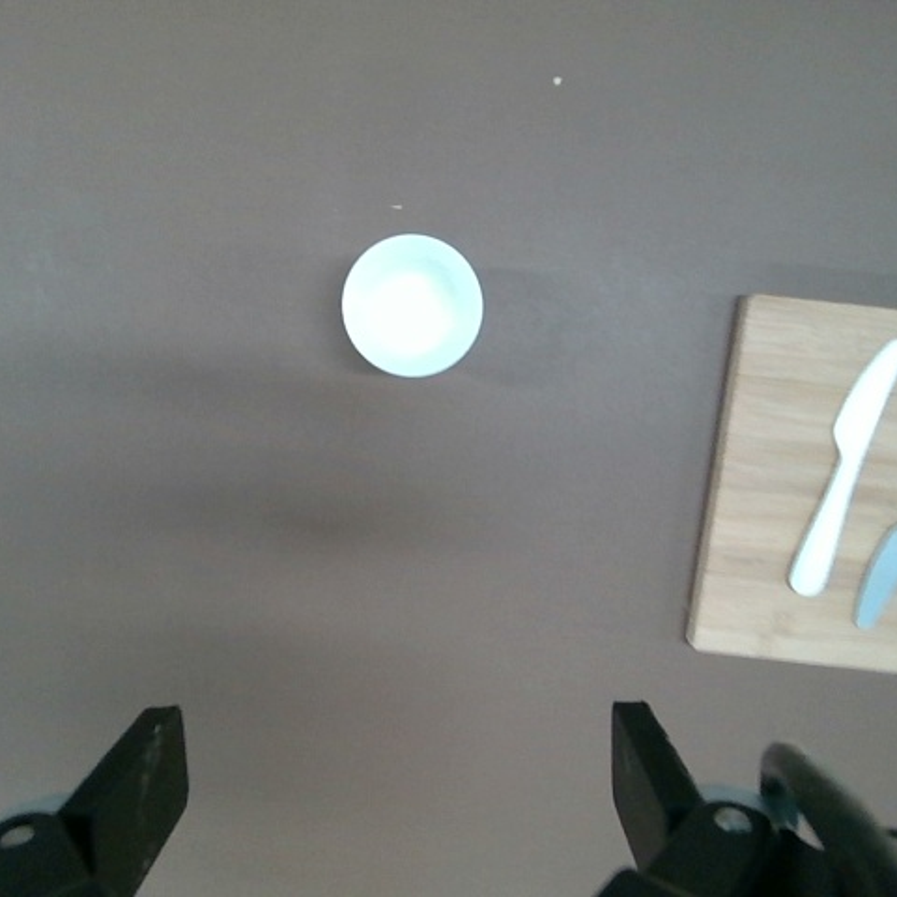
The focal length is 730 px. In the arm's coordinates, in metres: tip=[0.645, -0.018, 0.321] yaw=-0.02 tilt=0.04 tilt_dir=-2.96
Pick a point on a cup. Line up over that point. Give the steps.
Cup: at (410, 307)
Where the gripper would land: (443, 480)
Error right in the image ≈ -0.019 m
Error up in the image ≈ 0.114 m
Image right, in the arm's axes = (cos(yaw), sin(yaw)) = (cos(-0.02), sin(-0.02)) = (1.000, -0.020)
Image up, in the arm's axes = (-sin(yaw), cos(yaw)) = (0.020, 1.000)
Move = error right × image right + error up × image up = -0.019 × (1.000, -0.020) + 0.114 × (0.020, 1.000) = (-0.017, 0.114) m
New position = tip + move = (0.645, -0.018) + (-0.017, 0.114) = (0.628, 0.096) m
Length of the move = √((-0.017)² + 0.114²) = 0.115 m
Lined up to begin with (within 0.02 m)? 0.115 ≥ 0.02, so no
